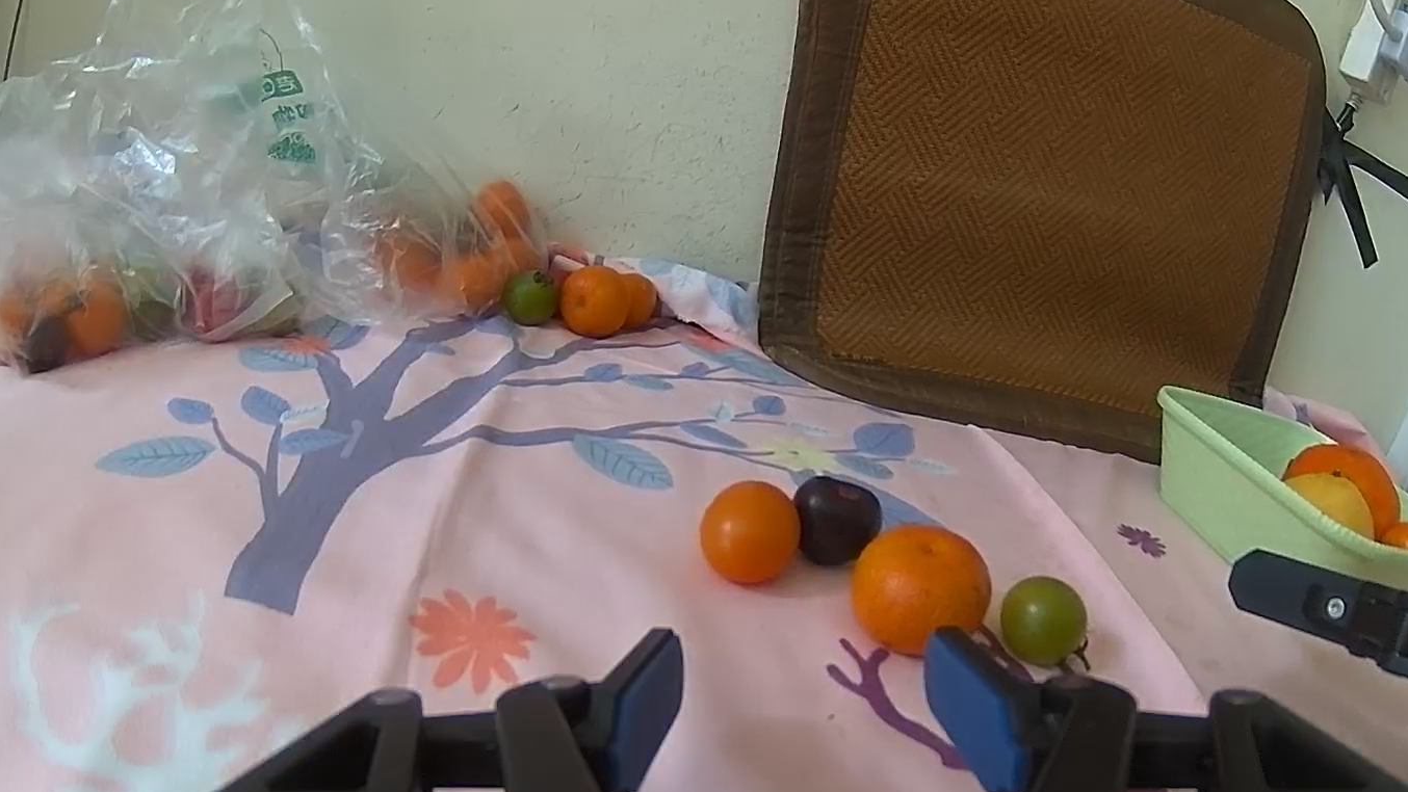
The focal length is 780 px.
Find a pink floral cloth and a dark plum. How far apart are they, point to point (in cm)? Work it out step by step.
Pink floral cloth: at (590, 635), depth ≈ 19.1 cm
Dark plum: at (836, 521), depth ≈ 24.0 cm
Difference in the image plane ≈ 7.0 cm
Depth difference = 24.0 - 19.1 = 4.9 cm
Total distance = √(difference in the image plane² + depth difference²) = √(7.0² + 4.9²) = 8.5 cm
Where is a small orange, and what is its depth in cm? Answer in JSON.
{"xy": [751, 531], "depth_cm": 22.3}
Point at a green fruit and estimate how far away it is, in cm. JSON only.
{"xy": [527, 297], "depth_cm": 36.9}
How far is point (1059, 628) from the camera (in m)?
0.22
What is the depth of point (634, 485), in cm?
26.1
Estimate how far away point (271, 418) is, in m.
0.23
